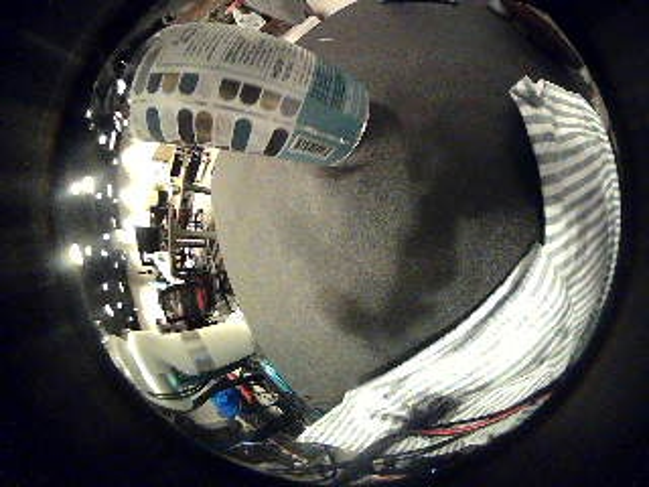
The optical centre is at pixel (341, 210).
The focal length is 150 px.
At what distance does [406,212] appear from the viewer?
91mm

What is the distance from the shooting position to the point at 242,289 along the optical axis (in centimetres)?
16.4

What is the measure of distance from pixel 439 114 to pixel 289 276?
17.9cm

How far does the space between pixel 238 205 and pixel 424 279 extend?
231 mm

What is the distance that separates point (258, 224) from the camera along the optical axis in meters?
0.16

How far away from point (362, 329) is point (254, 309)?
14.4 centimetres

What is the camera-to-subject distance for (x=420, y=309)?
0.250 feet

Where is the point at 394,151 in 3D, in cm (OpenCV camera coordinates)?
(3.3, -3.7, 9.9)

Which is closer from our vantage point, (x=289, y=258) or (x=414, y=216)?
(x=414, y=216)

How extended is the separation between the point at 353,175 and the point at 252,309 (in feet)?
0.66

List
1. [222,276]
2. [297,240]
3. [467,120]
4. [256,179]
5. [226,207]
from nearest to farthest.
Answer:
[467,120]
[297,240]
[256,179]
[226,207]
[222,276]

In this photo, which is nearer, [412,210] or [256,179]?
[412,210]

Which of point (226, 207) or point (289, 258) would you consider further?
point (226, 207)

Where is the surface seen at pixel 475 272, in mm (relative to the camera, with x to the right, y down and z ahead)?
(74, 39, 66)

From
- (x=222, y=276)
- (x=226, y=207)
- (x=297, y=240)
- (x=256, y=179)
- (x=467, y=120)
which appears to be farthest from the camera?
(x=222, y=276)

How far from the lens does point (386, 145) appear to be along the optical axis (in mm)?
103

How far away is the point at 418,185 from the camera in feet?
0.29

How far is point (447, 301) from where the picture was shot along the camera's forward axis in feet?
0.23

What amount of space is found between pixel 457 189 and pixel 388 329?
0.327ft

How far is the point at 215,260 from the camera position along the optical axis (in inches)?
69.58

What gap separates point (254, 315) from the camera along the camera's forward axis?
14.7 cm

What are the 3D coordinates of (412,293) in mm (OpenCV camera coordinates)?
(40, 53, 81)
